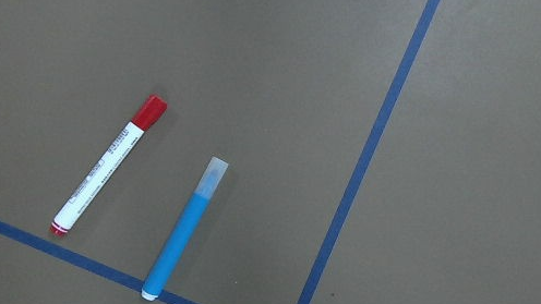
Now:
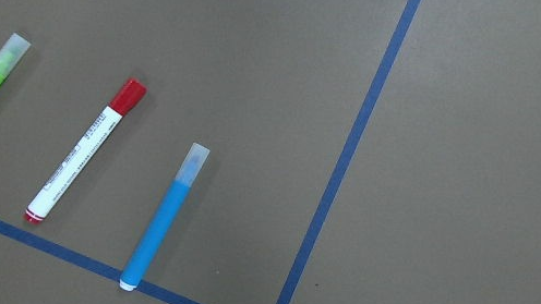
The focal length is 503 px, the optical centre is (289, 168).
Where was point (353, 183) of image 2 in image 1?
[368, 195]
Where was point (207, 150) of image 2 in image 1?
[226, 164]
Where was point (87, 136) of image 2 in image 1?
[111, 151]
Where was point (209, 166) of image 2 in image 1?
[228, 179]
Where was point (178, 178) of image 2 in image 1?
[198, 191]
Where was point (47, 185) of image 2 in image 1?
[72, 198]
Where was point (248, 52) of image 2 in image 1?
[265, 69]
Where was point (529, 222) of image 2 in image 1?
out of view
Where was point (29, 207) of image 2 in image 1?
[55, 219]
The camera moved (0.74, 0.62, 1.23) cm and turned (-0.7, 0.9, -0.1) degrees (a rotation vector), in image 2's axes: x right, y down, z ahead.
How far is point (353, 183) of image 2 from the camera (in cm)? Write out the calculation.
In image 1: (368, 195)
Lens distortion: small
Without the rotation = (368, 195) rotated by (0.7, -0.9, 0.1) degrees = (360, 189)
Parallax in x = 360 - 353 = 7 px, too small to triangulate
Depth by eye: about 43.4 cm
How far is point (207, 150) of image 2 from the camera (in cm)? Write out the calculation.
In image 1: (226, 164)
Lens distortion: small
Without the rotation = (226, 164) rotated by (0.7, -0.9, 0.1) degrees = (218, 158)
Parallax in x = 218 - 207 = 11 px
Pixels from centre = 218 - 289 = -71 px
Depth = (focal length * move right - pixels from centre * move ahead) / parallax = (503 * 0.74 - (-71) * 1.23) / 11 = (372.22 - (-87.33)) / 11 = 459.55 / 11 = 41.8 cm
